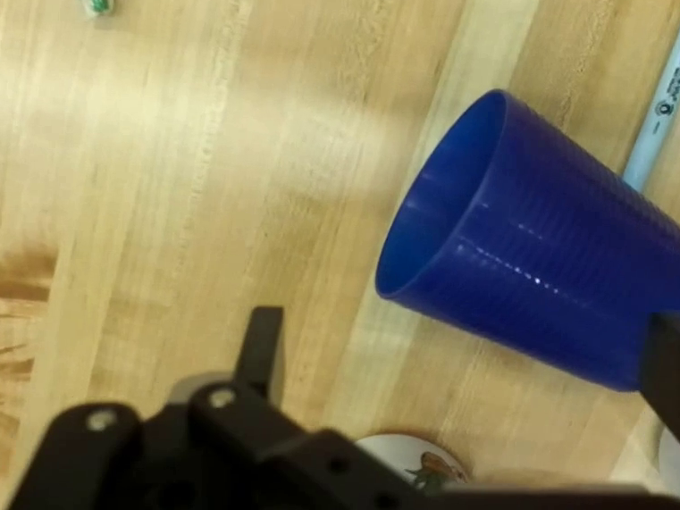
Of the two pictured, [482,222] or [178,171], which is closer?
[482,222]

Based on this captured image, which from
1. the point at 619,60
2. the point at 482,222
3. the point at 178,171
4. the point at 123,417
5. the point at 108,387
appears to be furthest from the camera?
the point at 108,387

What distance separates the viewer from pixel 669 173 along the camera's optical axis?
0.862ft

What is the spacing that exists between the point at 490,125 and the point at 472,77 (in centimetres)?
4.1

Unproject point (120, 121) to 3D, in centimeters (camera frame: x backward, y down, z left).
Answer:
(-27.6, -5.6, 9.2)

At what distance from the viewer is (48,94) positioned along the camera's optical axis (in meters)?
0.28

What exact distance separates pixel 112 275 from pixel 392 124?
0.458ft

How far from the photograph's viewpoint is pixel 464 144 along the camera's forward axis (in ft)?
0.79

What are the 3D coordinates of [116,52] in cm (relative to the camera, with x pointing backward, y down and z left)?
(-26.9, -8.3, 9.1)

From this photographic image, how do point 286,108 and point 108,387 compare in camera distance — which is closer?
point 286,108

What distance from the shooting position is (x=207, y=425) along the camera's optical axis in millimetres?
107

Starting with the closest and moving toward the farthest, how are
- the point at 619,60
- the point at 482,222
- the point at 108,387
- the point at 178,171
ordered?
the point at 482,222 < the point at 619,60 < the point at 178,171 < the point at 108,387

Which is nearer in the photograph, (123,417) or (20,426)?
(123,417)

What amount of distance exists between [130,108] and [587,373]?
0.20m

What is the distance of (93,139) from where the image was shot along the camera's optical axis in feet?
0.91

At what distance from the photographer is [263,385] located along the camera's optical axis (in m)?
0.12

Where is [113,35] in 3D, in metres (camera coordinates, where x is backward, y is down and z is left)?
(-0.268, -0.089, 0.092)

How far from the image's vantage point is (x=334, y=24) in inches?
10.28

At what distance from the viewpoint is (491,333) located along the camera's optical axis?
0.683ft

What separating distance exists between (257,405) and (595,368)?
138mm

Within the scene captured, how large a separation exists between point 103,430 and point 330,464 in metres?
0.04

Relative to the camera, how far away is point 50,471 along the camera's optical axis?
0.09m

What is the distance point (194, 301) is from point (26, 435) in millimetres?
110
